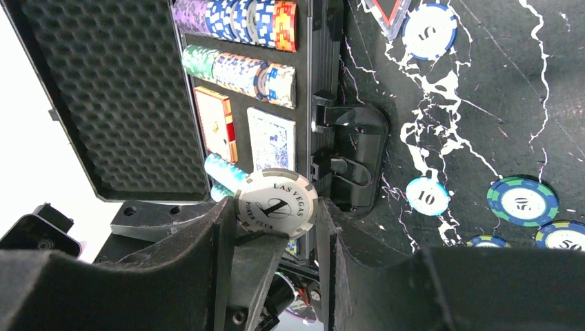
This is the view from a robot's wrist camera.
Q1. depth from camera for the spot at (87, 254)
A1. about 612 mm

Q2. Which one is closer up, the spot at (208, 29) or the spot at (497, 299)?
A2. the spot at (497, 299)

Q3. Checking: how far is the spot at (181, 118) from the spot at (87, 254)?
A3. about 392 mm

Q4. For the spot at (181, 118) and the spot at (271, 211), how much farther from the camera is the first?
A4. about 319 mm

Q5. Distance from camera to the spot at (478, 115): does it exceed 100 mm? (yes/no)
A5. yes

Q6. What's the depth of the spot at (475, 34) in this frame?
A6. about 205 mm

